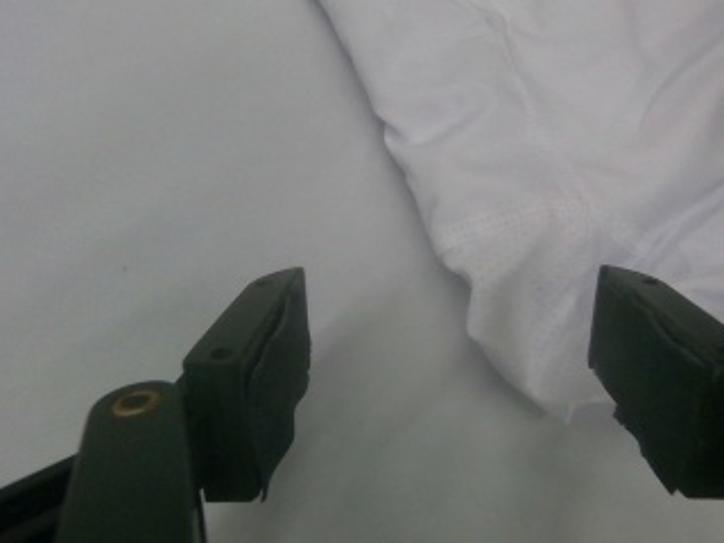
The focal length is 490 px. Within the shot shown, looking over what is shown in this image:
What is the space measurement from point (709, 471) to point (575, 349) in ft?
0.169

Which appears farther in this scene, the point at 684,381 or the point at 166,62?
the point at 166,62

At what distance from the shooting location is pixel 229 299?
13.4 cm

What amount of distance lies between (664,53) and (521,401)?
147 millimetres

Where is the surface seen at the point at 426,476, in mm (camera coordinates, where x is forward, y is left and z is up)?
(122, -16, -51)

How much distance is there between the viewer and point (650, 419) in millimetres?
76

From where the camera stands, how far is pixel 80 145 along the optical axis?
0.146 metres

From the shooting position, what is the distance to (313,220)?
0.145 metres

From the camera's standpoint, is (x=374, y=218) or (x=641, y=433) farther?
(x=374, y=218)

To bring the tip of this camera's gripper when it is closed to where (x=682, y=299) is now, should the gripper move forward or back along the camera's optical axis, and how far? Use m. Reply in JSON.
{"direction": "back", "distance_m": 0.034}

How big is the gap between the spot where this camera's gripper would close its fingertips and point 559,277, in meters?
0.039

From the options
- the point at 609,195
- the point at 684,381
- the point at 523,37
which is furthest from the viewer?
the point at 523,37

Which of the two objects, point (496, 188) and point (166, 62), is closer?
point (496, 188)

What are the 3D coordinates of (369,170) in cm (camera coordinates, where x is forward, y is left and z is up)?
(15.3, -0.3, 3.1)

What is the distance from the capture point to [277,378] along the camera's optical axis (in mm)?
80

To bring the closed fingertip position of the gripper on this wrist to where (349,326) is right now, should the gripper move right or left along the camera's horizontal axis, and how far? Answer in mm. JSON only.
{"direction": "left", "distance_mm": 22}

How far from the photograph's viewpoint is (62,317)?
0.129 metres

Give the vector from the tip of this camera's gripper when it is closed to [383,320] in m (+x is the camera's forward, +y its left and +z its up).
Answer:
(0.023, 0.013, -0.006)

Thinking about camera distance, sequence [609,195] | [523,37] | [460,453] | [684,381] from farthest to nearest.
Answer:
[523,37] > [609,195] > [460,453] > [684,381]

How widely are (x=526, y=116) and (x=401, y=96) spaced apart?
0.038m

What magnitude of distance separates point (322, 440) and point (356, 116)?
10.0 centimetres

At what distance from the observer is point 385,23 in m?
0.159

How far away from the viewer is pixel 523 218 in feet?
0.444

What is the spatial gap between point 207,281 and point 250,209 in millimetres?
24

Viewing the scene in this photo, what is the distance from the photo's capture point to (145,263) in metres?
0.135

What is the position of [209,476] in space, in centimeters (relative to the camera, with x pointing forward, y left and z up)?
(7.2, 2.2, -2.9)
